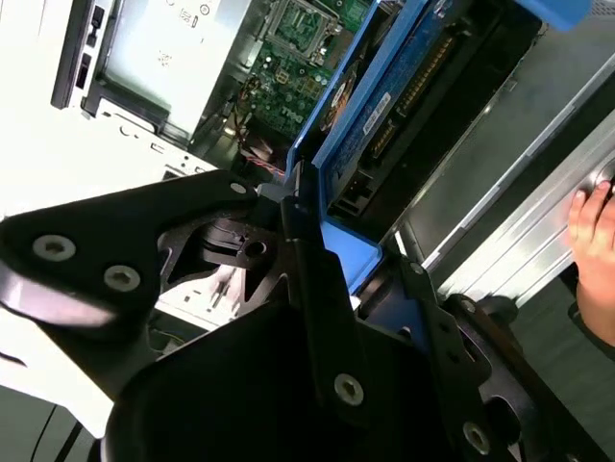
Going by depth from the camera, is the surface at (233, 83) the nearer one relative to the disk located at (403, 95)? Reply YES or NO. NO
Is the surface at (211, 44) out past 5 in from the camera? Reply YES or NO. YES
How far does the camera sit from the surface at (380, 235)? Its depth is about 14.5 cm.
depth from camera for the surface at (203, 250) Depth: 10.6 cm.
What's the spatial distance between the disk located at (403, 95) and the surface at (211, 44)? Roughly 19.8 cm.
